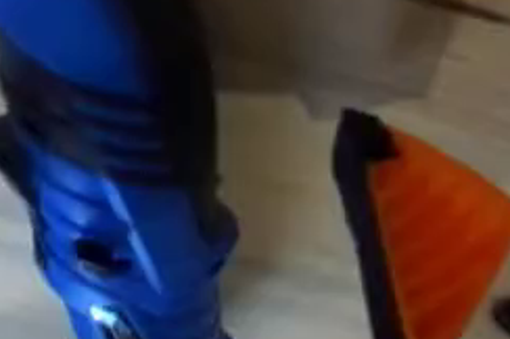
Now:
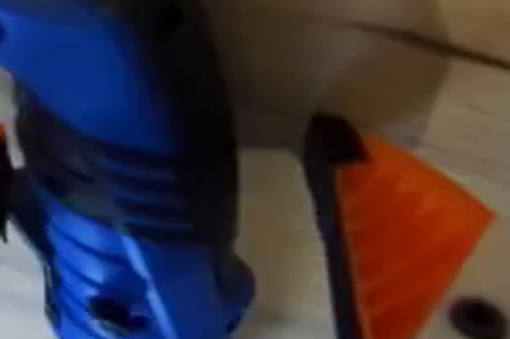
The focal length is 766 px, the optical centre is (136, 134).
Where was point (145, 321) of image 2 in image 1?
[128, 263]
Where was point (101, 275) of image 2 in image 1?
[84, 218]
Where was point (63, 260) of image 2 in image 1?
[48, 205]
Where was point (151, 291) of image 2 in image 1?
[133, 234]
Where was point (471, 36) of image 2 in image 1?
out of view
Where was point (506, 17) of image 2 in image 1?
out of view
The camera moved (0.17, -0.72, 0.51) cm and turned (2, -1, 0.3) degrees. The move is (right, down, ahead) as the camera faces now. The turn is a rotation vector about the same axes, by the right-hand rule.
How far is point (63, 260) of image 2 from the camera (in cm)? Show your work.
In image 1: (48, 205)
Lens distortion: small
Corrected for the turn = (48, 205) rotated by (-2, 1, -0.3) degrees = (62, 232)
Shift in y = 232 − 260 = -28 px
Pixels from centre = 232 − 134 = 98 px
Depth = (focal length × move down − pixels from centre × move ahead) ÷ shift = (766 × (-0.72) − 98 × 0.51) ÷ (-28) = (-551.52 − 49.98) ÷ (-28) = -601.5 ÷ (-28) = 21.5 cm
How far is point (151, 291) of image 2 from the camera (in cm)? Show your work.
In image 1: (133, 234)
Lens distortion: small
Corrected for the turn = (133, 234) rotated by (-2, 1, -0.3) degrees = (147, 261)
Shift in y = 261 − 291 = -30 px
Pixels from centre = 261 − 134 = 127 px
Depth = (focal length × move down − pixels from centre × move ahead) ÷ shift = (766 × (-0.72) − 127 × 0.51) ÷ (-30) = (-551.52 − 64.77) ÷ (-30) = -616.29 ÷ (-30) = 20.5 cm
